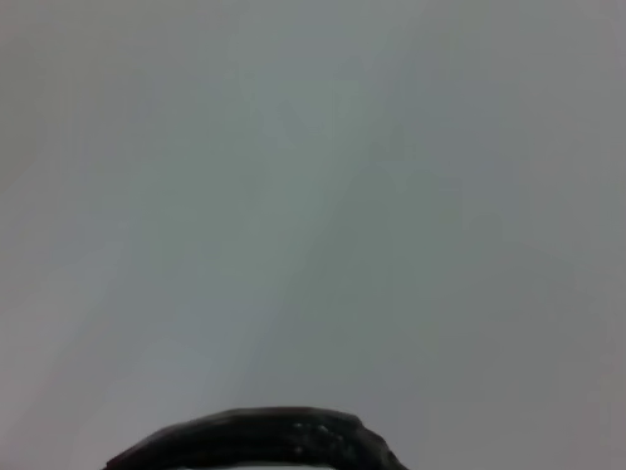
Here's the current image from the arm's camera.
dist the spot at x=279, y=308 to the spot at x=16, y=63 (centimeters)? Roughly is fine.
24 centimeters.
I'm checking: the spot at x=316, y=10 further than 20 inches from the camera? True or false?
False.
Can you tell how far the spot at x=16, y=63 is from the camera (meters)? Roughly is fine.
0.46 meters.
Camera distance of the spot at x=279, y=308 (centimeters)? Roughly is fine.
36 centimeters.
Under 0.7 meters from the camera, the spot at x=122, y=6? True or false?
True.
